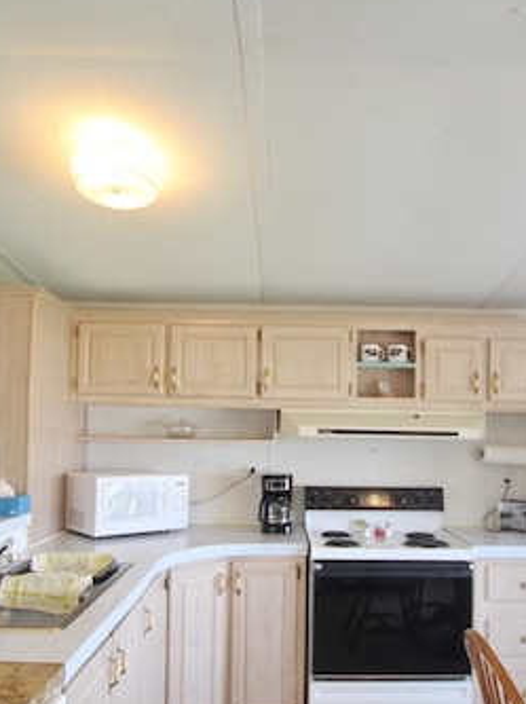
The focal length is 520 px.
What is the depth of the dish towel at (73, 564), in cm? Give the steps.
Edge pixels: (30, 560), (114, 565)
True span ≈ 32.6 cm
Apparent span = √((114 - 30)² + (565 - 560)²) = 84 px
Distance = focal length × true span / apparent span = 520 × 32.6 / 84 = 201.8 cm
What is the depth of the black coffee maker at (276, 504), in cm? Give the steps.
Edge pixels: (276, 473), (275, 534)
True span ≈ 34.6 cm
Apparent span = √((276 - 275)² + (534 - 473)²) = 61 px
Distance = focal length × true span / apparent span = 520 × 34.6 / 61 = 295.0 cm
